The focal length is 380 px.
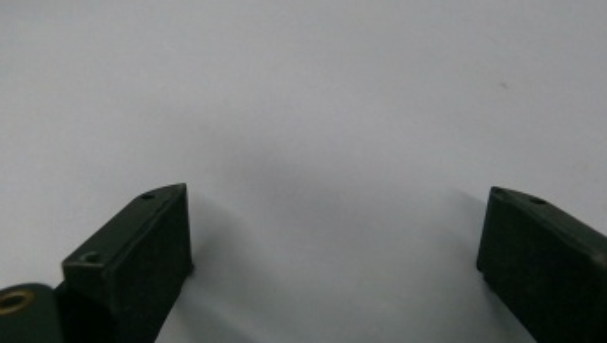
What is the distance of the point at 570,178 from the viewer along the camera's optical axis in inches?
4.56

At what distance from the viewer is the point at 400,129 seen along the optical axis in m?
0.123

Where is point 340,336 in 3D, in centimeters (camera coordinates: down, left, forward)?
(4.1, -0.9, 9.4)

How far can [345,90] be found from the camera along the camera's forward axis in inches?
5.15

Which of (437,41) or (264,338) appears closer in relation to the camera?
(264,338)

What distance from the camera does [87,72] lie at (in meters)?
0.133

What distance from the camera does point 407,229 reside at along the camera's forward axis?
10.7cm

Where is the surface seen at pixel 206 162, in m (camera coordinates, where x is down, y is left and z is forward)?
(-0.003, 0.030, 0.116)

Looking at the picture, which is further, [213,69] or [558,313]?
[213,69]

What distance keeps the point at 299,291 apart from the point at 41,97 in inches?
4.27

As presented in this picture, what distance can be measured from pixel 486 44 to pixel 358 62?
0.161 ft

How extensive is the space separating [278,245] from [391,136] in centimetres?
5.0

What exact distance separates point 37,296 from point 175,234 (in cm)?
2.8

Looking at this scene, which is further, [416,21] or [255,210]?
[416,21]

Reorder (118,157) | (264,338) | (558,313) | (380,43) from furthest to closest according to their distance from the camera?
(380,43), (118,157), (264,338), (558,313)

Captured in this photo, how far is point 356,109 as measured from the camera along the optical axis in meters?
0.127

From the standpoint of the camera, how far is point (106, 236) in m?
0.064

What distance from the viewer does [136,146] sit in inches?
4.68

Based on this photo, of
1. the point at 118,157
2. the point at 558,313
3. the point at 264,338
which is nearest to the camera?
the point at 558,313

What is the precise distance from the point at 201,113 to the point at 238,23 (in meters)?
0.044

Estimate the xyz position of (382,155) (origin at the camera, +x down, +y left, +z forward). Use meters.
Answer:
(-0.005, -0.024, 0.119)

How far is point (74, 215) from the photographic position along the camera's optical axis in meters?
0.108

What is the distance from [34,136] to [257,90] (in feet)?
0.240
